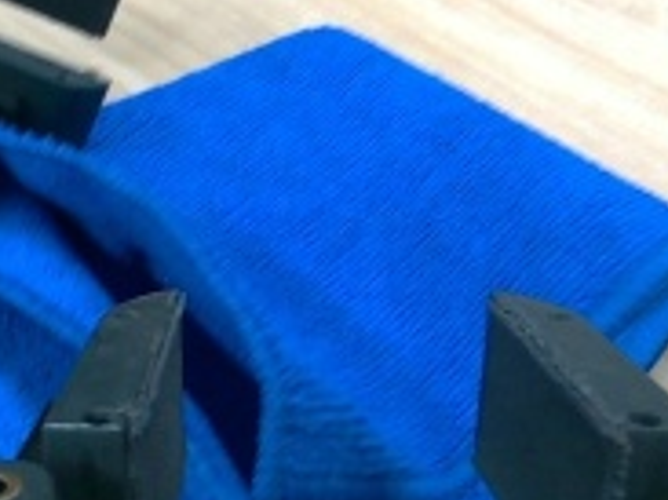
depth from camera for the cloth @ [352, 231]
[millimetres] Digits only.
194
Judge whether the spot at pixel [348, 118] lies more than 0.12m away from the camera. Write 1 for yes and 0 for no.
1
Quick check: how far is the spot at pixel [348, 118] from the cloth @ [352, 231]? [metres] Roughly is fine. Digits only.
0.04
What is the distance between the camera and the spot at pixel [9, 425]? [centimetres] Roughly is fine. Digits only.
17
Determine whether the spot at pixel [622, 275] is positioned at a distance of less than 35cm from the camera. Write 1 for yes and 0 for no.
1
